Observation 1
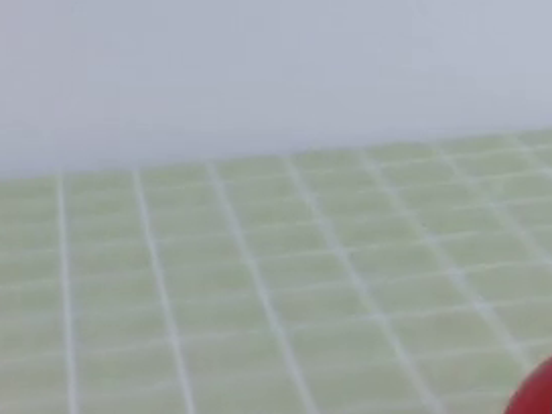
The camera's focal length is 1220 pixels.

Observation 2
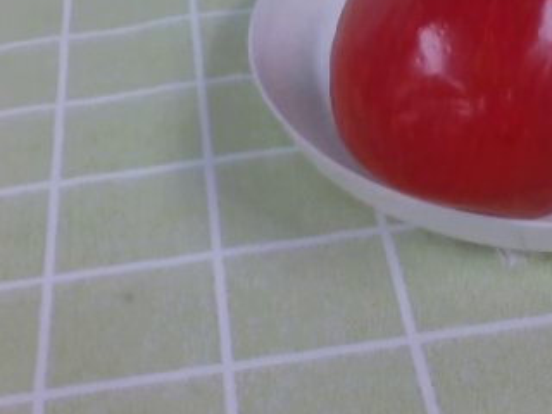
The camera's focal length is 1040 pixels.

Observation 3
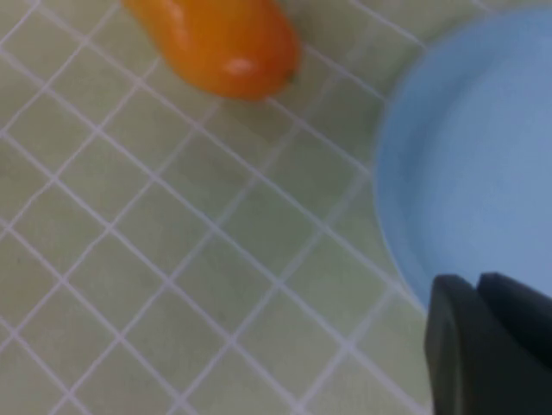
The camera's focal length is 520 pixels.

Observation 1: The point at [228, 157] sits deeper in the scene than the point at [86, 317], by 193 mm.
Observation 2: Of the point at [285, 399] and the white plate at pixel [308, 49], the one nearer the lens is the point at [285, 399].
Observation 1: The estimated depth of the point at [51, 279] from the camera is 624 mm.
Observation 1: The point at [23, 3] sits 708 mm from the camera.
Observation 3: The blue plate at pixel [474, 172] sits 289 mm from the camera.
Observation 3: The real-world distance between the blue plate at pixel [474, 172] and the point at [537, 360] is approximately 222 mm.
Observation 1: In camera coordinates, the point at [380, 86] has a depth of 772 mm.
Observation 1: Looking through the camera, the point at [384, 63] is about 765 mm away.
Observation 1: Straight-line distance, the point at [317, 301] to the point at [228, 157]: 209 mm.
